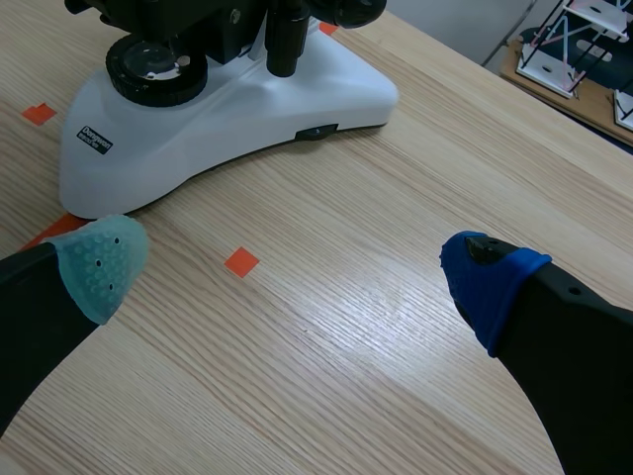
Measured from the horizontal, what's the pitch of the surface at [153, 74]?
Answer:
2 deg
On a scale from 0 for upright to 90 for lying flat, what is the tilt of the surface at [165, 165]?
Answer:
7 deg
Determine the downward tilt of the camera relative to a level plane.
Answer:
61 deg
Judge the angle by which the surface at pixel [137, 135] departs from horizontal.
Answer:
26 deg
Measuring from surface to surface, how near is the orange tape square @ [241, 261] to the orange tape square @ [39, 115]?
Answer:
0.19 m
